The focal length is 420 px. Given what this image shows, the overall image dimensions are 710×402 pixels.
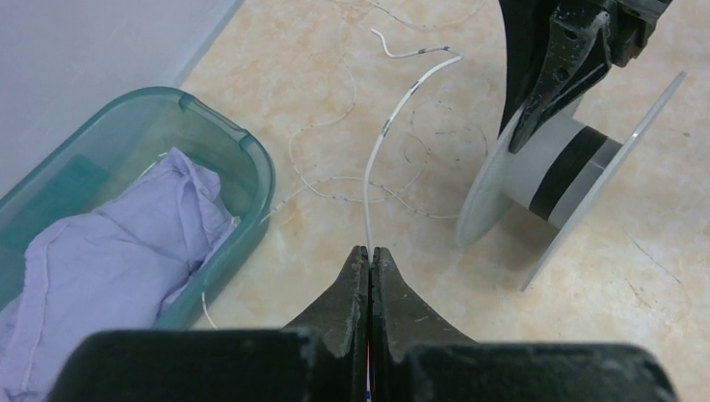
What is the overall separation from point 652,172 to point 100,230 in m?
0.56

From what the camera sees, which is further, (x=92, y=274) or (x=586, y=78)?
(x=92, y=274)

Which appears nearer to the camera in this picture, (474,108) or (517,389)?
(517,389)

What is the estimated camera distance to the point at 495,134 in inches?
18.83

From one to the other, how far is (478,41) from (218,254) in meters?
0.42

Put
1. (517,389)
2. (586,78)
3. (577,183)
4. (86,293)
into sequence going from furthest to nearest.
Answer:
(86,293), (577,183), (586,78), (517,389)

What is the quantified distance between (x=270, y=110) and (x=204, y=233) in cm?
19.4

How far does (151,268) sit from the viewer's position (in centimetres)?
39.9

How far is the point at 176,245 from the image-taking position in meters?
0.42

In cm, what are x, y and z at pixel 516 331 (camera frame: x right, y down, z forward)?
(15.4, 12.4, 38.7)

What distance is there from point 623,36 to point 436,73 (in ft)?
1.05

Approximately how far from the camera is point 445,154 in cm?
47.8

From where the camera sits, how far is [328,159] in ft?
1.65

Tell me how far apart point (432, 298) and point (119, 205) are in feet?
1.07

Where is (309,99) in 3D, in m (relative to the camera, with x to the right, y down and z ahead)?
(-0.058, -0.131, 0.545)

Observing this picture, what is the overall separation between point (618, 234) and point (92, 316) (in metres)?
0.51

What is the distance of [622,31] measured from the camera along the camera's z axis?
0.22 meters

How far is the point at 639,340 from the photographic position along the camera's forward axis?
1.198 feet

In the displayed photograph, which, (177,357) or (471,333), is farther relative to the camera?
(471,333)

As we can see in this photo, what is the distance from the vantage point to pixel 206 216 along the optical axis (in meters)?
0.43

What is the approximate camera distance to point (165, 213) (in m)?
0.43

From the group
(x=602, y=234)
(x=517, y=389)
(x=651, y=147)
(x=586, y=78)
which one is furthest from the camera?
(x=651, y=147)

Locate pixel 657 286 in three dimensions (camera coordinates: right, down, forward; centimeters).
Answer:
(28.9, 8.2, 38.1)
